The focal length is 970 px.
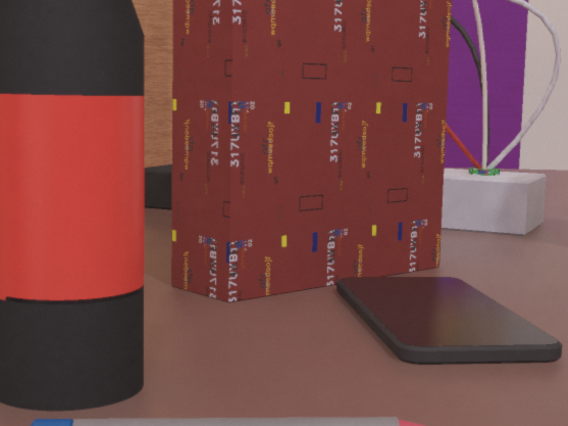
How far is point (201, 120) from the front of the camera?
0.543 m

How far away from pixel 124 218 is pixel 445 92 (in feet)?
1.112

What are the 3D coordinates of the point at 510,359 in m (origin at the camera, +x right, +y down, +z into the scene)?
(0.101, 0.065, 0.429)

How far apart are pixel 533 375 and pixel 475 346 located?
28 millimetres

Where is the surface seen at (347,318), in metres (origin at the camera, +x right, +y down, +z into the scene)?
(0.033, 0.055, 0.508)

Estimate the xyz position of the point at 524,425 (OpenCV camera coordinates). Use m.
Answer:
(0.087, 0.077, 0.351)

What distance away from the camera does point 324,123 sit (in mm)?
571

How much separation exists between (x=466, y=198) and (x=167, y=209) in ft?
0.946

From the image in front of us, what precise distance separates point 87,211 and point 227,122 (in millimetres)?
190

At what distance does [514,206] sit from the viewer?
31.95 inches

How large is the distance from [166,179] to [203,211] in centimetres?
38.7

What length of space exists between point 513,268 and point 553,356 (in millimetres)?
237

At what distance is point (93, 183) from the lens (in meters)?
0.347

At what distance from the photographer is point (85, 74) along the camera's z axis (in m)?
0.341

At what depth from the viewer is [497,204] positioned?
81.8 centimetres

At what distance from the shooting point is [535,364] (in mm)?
430

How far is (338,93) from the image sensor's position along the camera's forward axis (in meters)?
0.576

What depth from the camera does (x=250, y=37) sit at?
0.526 meters
